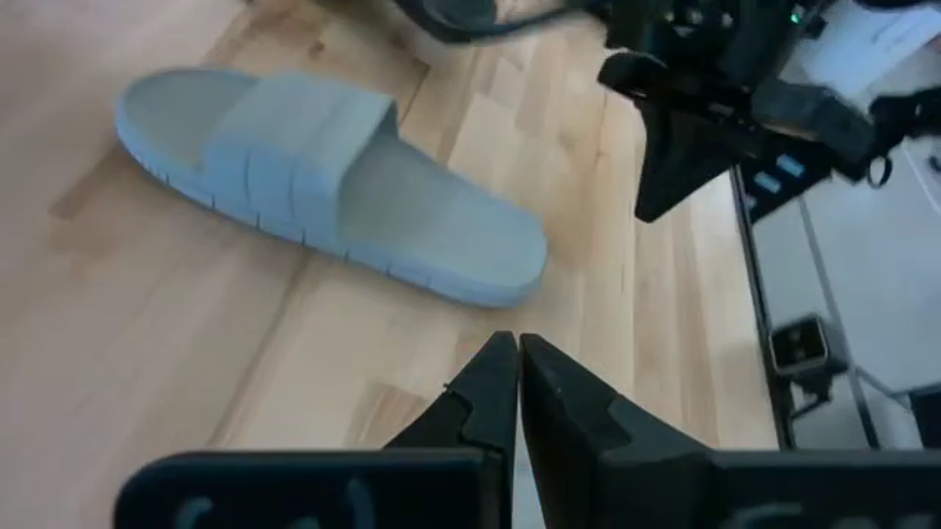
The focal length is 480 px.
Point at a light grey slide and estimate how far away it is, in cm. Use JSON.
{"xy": [327, 185], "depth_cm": 25.1}
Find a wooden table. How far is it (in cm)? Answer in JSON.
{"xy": [133, 366], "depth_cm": 21.4}
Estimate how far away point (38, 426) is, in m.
0.19
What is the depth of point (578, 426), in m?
0.06
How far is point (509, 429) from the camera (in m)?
0.06
